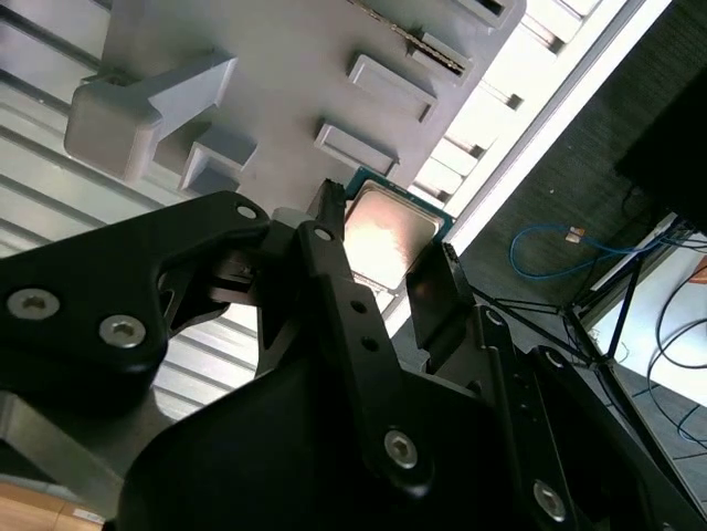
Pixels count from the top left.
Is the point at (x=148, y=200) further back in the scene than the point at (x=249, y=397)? yes
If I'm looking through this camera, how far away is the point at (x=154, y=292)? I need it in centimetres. 7.4 centimeters
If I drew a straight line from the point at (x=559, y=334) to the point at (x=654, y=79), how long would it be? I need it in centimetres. 74.6 centimeters
